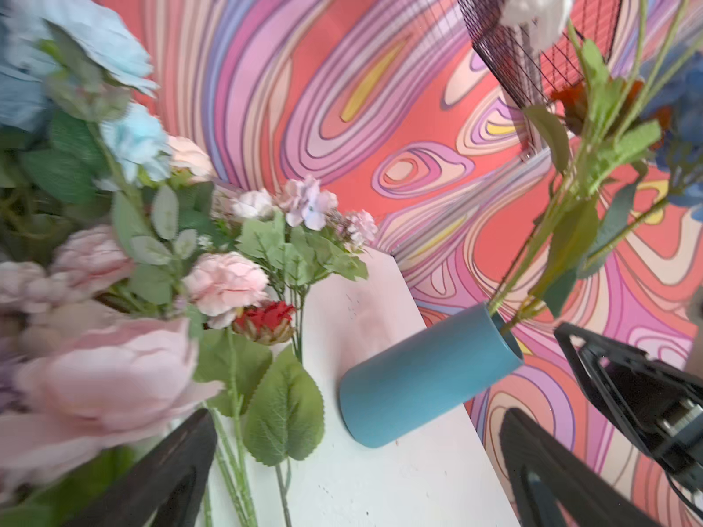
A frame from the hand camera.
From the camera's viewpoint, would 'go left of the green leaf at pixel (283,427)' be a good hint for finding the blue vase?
no
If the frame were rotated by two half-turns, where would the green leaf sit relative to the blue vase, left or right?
left
